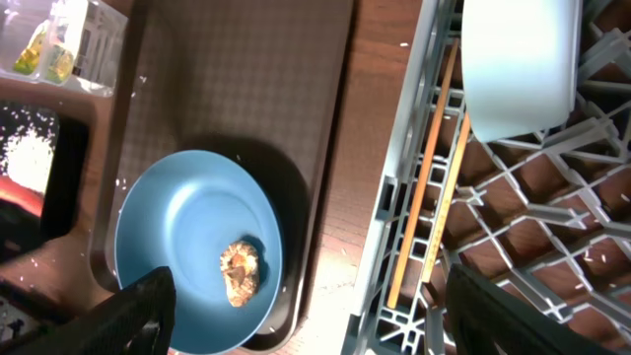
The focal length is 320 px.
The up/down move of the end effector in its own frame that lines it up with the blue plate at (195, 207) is 11.4 cm down.
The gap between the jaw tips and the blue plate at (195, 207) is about 30.3 cm.
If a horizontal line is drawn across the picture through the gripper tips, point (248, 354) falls below it.
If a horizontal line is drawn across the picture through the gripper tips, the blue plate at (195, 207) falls above it.
